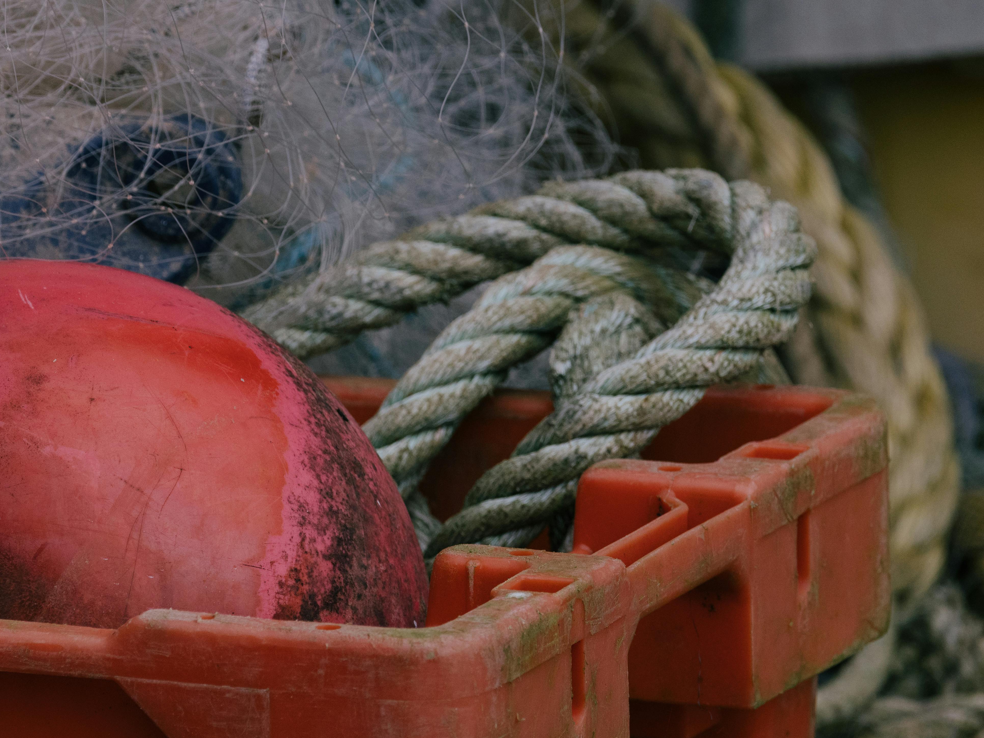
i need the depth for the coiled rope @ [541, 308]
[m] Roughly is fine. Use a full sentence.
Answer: The estimated depth of the coiled rope @ [541, 308] from the camera is 0.99 meters.
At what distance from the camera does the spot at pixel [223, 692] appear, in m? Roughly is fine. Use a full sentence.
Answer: The spot at pixel [223, 692] has a depth from the camera of 0.64 meters.
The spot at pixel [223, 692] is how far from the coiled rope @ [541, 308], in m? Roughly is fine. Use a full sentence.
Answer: The straight-line distance between the coiled rope @ [541, 308] and the spot at pixel [223, 692] is 0.39 meters.
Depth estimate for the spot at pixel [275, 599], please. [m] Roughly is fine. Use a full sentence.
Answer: The z-distance from the camera to the spot at pixel [275, 599] is 0.73 meters.
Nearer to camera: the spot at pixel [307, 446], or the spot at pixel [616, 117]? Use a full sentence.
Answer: Checking the spot at pixel [307, 446] against the spot at pixel [616, 117], the one with less depth is the spot at pixel [307, 446].
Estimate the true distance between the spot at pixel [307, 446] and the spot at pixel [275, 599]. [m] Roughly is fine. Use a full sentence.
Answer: In the real scene, the spot at pixel [307, 446] and the spot at pixel [275, 599] are separated by 0.07 meters, point to point.
